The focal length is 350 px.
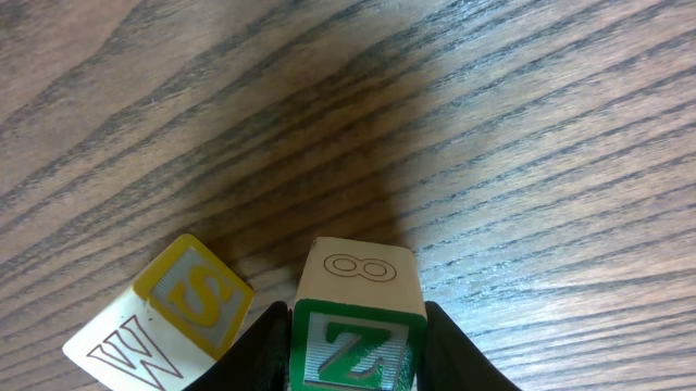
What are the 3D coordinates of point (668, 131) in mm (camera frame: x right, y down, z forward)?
(82, -17, 90)

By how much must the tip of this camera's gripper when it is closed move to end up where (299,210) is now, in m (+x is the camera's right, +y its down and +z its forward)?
(-0.014, -0.030, 0.008)

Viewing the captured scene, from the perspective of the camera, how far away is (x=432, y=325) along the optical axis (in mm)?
79

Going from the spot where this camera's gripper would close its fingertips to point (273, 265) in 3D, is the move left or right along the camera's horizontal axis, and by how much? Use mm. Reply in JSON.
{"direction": "left", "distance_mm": 23}

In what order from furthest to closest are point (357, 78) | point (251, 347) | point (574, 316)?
point (574, 316) > point (357, 78) > point (251, 347)

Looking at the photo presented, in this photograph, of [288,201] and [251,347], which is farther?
[288,201]

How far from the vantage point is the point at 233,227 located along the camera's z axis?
0.351ft

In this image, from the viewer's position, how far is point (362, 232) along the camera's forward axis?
10.5 cm

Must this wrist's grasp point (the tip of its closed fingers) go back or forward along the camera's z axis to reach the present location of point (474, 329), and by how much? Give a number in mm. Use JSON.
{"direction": "forward", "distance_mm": 20}

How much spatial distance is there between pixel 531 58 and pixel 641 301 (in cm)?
8.3

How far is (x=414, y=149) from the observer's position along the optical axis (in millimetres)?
95

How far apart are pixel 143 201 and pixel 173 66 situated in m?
0.042

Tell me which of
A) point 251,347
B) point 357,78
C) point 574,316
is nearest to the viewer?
point 251,347

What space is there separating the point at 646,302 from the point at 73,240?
181 millimetres

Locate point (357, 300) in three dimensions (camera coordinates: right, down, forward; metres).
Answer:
(0.002, 0.024, 0.080)

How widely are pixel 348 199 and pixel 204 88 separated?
0.049 m

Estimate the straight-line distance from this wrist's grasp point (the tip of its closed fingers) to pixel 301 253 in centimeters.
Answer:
2.5

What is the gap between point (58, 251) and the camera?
114 millimetres

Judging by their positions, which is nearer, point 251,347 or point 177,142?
point 251,347

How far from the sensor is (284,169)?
0.327 feet

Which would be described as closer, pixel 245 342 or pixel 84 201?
pixel 245 342

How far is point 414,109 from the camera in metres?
0.092

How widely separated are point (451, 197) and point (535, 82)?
3.6 cm

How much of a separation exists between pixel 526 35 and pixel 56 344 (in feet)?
0.598

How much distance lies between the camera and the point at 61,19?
89 mm

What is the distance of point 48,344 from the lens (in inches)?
5.06

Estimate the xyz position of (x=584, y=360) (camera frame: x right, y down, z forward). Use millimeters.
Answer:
(78, 55, 116)
